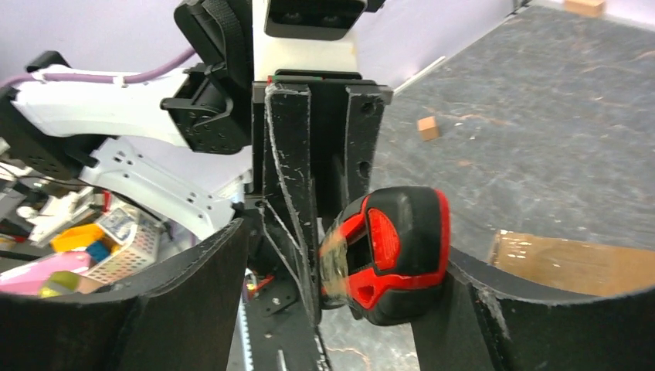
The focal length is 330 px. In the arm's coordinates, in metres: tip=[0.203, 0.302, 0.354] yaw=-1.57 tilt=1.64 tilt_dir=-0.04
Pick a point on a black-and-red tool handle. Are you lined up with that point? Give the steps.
Black-and-red tool handle: pixel (391, 224)
Going straight down, the gripper lands at: (327, 230)
Offset right in the image ≈ 0.040 m
Offset up in the image ≈ -0.038 m
Image right, in the arm's axes = (cos(yaw), sin(yaw)) = (cos(-1.57), sin(-1.57)) = (0.001, -1.000)
Image up, in the arm's axes = (-sin(yaw), cos(yaw)) = (1.000, 0.001)
Move = offset right × image right + offset up × image up = 0.040 × (0.001, -1.000) + (-0.038) × (1.000, 0.001) = (-0.038, -0.040) m
New position = tip + move = (0.203, 0.302) + (-0.038, -0.040) = (0.165, 0.262) m
Distance to move = √((-0.038)² + (-0.040)²) = 0.055 m
Lined up (within 0.02 m)? 0.055 ≥ 0.02, so no
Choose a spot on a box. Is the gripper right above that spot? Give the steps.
Box: pixel (590, 268)
Going straight down, the gripper lands at: (327, 230)
Offset right in the image ≈ 0.134 m
Offset up in the image ≈ 0.036 m (measured in the arm's xy plane; from this camera angle, the point appears below the landing spot)
Image right, in the arm's axes = (cos(yaw), sin(yaw)) = (cos(-1.57), sin(-1.57)) = (0.001, -1.000)
Image up, in the arm's axes = (-sin(yaw), cos(yaw)) = (1.000, 0.001)
Move = offset right × image right + offset up × image up = 0.134 × (0.001, -1.000) + 0.036 × (1.000, 0.001) = (0.036, -0.134) m
New position = tip + move = (0.203, 0.302) + (0.036, -0.134) = (0.239, 0.168) m
Distance to move = √(0.036² + (-0.134)²) = 0.139 m
Lined up (within 0.02 m)? 0.139 ≥ 0.02, so no
